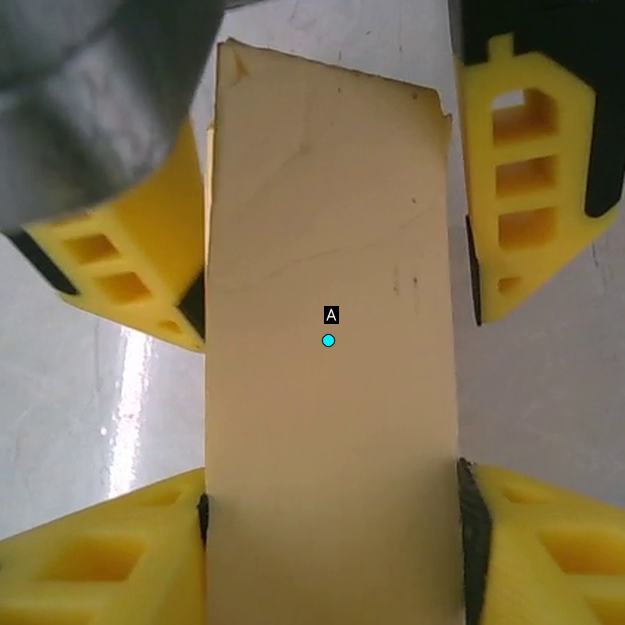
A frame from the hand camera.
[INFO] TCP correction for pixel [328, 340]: left: 0.002 m and up: 0.026 m
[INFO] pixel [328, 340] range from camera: 0.087 m
